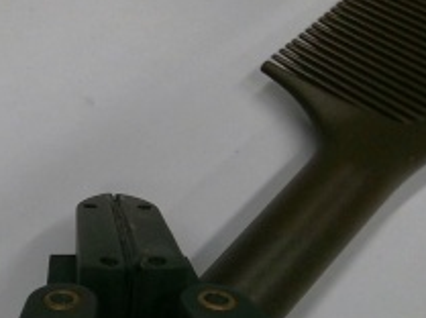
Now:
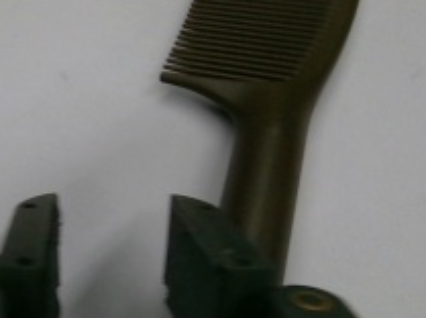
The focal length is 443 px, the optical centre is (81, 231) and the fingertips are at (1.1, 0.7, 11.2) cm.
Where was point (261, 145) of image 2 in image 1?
[327, 180]
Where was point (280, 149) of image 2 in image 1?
[349, 198]
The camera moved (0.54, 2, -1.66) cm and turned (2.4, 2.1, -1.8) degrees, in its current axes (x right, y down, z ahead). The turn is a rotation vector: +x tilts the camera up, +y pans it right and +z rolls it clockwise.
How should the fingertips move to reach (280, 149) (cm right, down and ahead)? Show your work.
In image 1: (349, 198)
Lens distortion: small
Without the rotation = (349, 198) rotated by (-2.4, -2.1, 1.8) degrees = (327, 225)
Disparity in y = 225 - 149 = 76 px
Pixels from centre = 225 - 231 = -6 px
Depth = (focal length * move down - pixels from centre * move ahead) / disparity = (443 * 2 - (-6) * (-1.66)) / 76 = (886 - 9.96) / 76 = 876.04 / 76 = 11.5 cm
Right of the camera = (x - centre x) * depth / focal length = (280 - 81) * 11.5 / 443 = 5.2 cm
Down from the camera = (y - centre y) * depth / focal length = (149 - 231) * 11.5 / 443 = -2.1 cm
From the fingertips = (right, down, depth) - fingertips = (5.2, -2.1, 11.5) - (1.1, 0.7, 11.2) = (4.1, -2.8, 0.3) cm
Between the fingers? no
